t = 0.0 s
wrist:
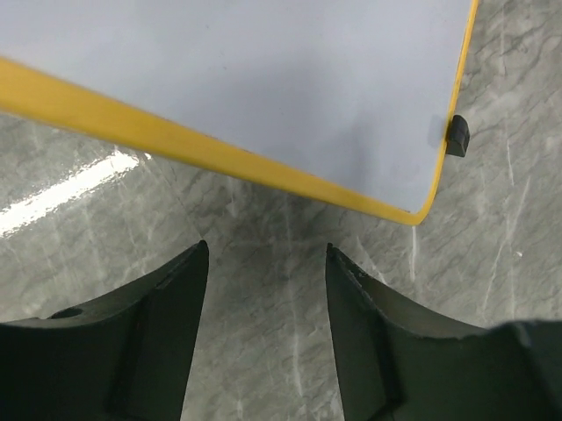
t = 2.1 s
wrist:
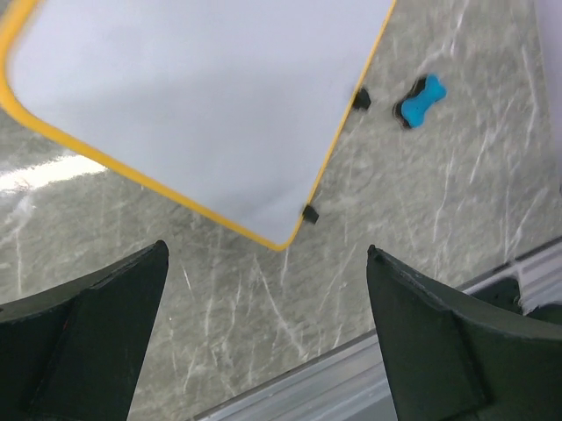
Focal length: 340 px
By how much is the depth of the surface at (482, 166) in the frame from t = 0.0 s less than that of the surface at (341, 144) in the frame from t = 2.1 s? 19.3 centimetres.
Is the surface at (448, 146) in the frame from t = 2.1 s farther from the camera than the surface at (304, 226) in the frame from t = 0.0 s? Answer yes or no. Yes.
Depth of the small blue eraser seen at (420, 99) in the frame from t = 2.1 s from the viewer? 42.4 centimetres.
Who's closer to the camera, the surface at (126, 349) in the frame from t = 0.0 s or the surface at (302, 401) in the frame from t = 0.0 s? The surface at (126, 349) in the frame from t = 0.0 s.
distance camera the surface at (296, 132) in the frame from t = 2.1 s 31.7 centimetres.
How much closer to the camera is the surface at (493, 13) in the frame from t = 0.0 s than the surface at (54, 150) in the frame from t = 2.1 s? 10.1 centimetres.
